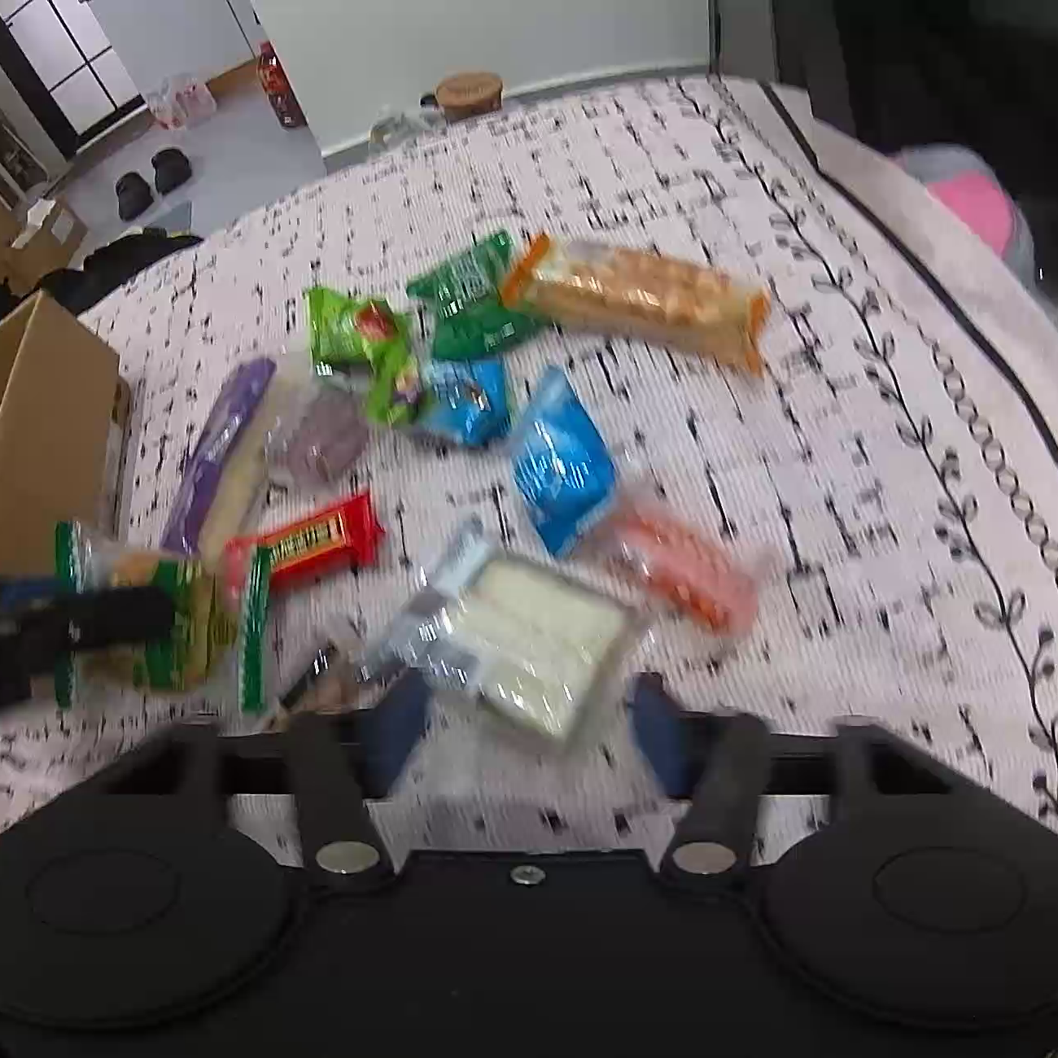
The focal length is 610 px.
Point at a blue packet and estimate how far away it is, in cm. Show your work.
Location: (566, 475)
Endpoints: (516, 479), (602, 439)
Size in pixels = √((602 - 516)² + (479 - 439)²) = 95 px
True size ≈ 3.3 cm
Depth = focal length × true size / size in pixels = 610 × 3.3 / 95 = 21.2 cm
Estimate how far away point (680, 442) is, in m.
0.214
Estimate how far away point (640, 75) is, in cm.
106.7
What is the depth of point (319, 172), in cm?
118.9
